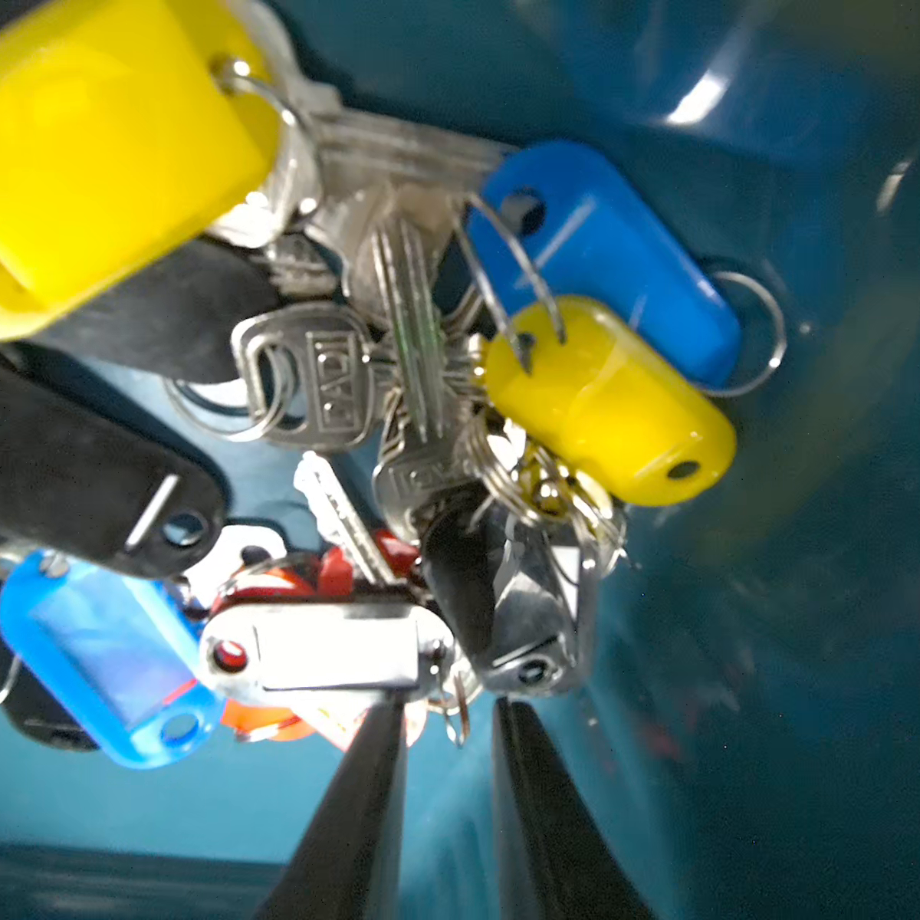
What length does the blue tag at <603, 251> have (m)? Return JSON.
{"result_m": 0.045}

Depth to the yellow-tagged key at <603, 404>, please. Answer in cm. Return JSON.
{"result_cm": 7.5}

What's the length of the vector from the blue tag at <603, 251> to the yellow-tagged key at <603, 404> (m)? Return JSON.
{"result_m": 0.020}

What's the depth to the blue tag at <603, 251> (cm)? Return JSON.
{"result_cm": 7.1}

